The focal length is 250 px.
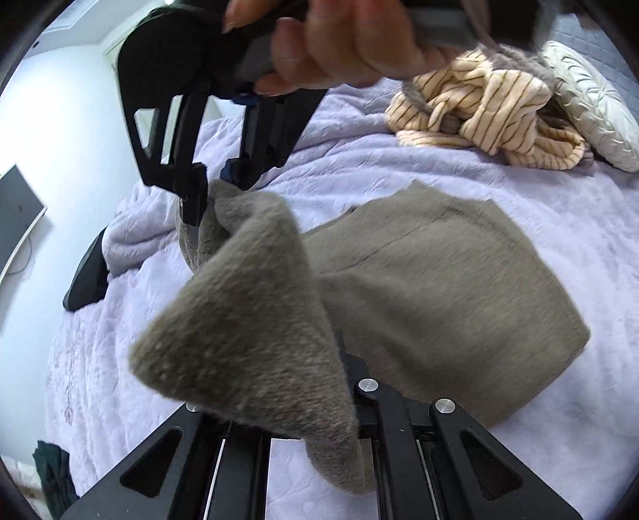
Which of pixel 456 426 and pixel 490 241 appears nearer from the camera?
pixel 456 426

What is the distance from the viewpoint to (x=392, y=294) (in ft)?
0.730

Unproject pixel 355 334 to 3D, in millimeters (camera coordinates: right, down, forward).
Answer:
(33, 55, 209)

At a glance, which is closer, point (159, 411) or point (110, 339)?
point (159, 411)

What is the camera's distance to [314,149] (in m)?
0.461

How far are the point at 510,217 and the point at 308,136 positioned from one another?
39.2 cm

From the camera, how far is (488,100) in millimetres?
216

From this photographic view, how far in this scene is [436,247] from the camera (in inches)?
9.44

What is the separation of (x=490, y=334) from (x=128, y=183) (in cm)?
247.4

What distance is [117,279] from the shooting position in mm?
404

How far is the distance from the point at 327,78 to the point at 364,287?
0.644 feet

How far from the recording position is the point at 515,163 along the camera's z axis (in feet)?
0.909

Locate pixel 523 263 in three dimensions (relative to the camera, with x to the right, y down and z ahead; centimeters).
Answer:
(21.3, -0.9, 19.1)

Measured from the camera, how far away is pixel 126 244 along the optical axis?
1.323ft

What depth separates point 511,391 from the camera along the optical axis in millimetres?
134

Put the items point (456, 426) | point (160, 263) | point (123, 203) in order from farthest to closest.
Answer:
point (123, 203), point (160, 263), point (456, 426)

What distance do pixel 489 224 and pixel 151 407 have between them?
1.522 feet

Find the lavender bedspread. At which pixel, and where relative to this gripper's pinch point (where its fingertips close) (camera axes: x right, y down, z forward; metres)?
(399,160), offset (0.133, -0.213, 0.225)
